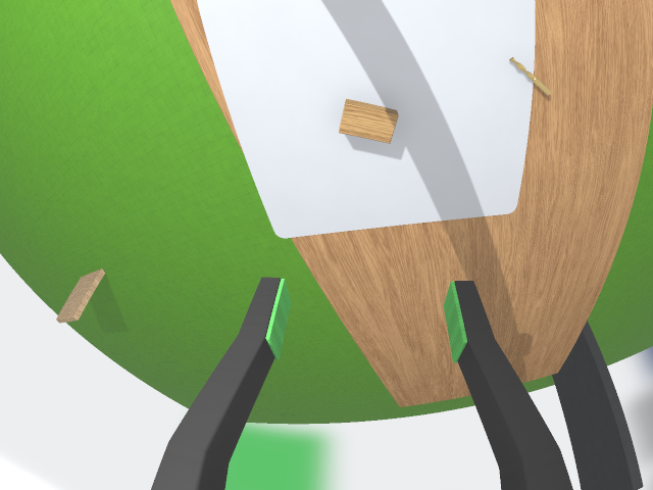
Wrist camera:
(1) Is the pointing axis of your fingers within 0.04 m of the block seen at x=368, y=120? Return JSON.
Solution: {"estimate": true}
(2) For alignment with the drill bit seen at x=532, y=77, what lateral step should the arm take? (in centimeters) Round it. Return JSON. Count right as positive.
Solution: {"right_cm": 20}
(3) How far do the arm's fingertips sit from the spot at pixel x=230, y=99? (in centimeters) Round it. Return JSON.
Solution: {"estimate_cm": 33}
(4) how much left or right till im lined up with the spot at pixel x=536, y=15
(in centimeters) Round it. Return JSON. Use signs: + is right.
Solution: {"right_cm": 19}
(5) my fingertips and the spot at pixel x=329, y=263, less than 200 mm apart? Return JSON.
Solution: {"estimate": false}
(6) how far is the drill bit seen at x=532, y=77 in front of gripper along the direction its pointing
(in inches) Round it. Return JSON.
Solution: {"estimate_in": 11}
